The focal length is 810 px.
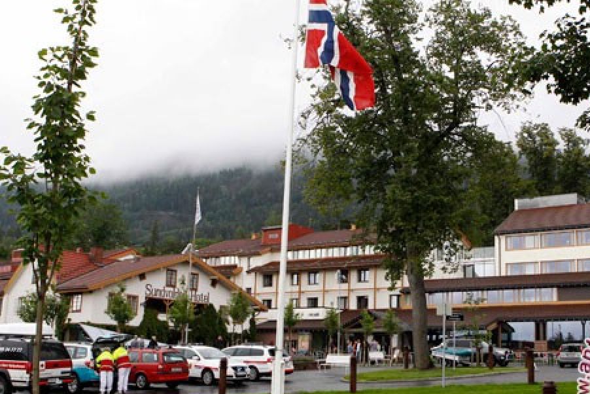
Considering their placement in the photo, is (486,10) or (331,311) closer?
(486,10)

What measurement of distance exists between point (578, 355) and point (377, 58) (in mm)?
19246

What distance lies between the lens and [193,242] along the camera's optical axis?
57.8 metres

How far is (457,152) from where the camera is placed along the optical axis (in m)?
35.6

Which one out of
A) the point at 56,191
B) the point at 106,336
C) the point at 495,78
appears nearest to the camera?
the point at 56,191

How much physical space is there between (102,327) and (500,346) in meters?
29.7

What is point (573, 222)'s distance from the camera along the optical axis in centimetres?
6770

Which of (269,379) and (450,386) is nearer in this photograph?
(450,386)

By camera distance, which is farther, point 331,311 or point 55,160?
point 331,311

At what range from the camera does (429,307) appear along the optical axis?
61645mm

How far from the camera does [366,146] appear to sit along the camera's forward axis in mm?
34224

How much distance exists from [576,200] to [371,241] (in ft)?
138

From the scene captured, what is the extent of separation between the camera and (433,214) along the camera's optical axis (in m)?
32.3

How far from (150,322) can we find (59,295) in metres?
7.55

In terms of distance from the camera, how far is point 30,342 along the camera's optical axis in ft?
83.8

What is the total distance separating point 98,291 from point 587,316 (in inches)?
1400

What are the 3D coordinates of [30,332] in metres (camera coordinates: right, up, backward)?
(-12.02, -6.14, -37.43)

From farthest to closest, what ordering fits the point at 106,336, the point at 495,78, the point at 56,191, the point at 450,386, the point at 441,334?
1. the point at 441,334
2. the point at 106,336
3. the point at 450,386
4. the point at 495,78
5. the point at 56,191

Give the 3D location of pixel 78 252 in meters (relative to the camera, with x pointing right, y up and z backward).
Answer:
(-18.79, -4.85, -71.11)

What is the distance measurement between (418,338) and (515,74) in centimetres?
2048

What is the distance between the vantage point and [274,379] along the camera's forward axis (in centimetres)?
1844

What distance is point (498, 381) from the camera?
92.3 feet

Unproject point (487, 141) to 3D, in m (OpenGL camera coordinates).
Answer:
(8.41, 2.44, -34.99)
